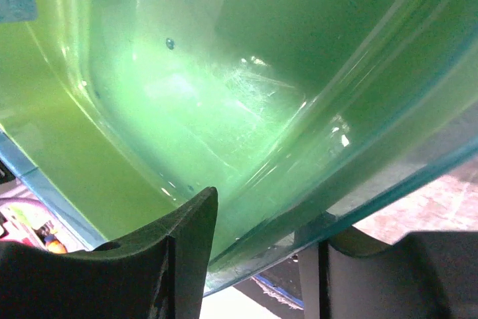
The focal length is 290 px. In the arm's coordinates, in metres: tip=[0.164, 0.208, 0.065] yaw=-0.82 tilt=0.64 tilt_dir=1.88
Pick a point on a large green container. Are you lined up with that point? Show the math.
Large green container: at (274, 100)
Where the gripper would land if lowered straight down: (301, 150)
Gap right in the picture ≈ -0.026 m
Gap up in the picture ≈ 0.025 m
Picture right, in the arm's axes = (cos(yaw), sin(yaw)) = (cos(-0.82), sin(-0.82)) = (0.682, -0.731)
Picture up, in the arm's axes = (-sin(yaw), cos(yaw)) = (0.731, 0.682)
Move = gap right × picture right + gap up × picture up = -0.026 × (0.682, -0.731) + 0.025 × (0.731, 0.682) = (0.001, 0.036) m
Goal = tip + move = (0.164, 0.208) + (0.001, 0.036) = (0.165, 0.244) m
Length of the move = √(0.001² + 0.036²) = 0.036 m
Lined up (within 0.02 m)? 0.036 ≥ 0.02, so no
